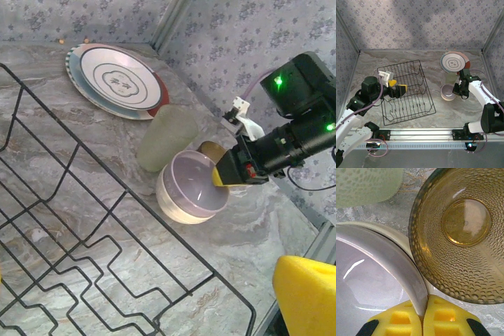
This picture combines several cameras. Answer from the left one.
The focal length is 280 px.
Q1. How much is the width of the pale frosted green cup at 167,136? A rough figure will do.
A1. Approx. 70 millimetres.

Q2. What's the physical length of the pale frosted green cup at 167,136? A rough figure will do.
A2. Approx. 137 millimetres.

